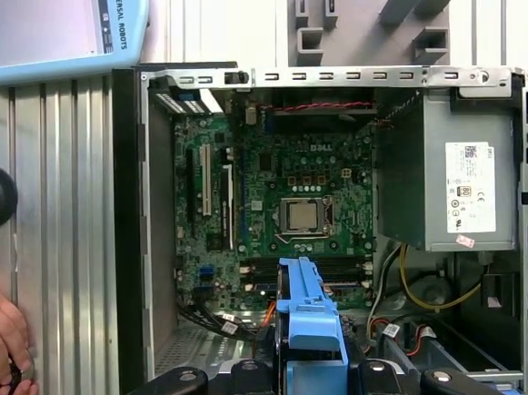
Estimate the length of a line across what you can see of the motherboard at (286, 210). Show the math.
Real size ≈ 24.3 cm
Opposite edges: (175, 212), (372, 210)
Size in pixels = √((372 − 175)² + (212 − 210)²) = 197 px
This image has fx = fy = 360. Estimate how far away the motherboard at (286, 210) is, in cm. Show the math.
Distance = focal length × real size / size in pixels = 360 × 24.3 / 197 = 44.4 cm
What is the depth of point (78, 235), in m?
0.460
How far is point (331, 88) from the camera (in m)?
0.293
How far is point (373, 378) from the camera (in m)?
0.104
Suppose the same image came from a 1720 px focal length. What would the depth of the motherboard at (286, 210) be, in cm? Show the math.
Distance = focal length × real size / size in pixels = 1720 × 24.3 / 197 = 212.2 cm
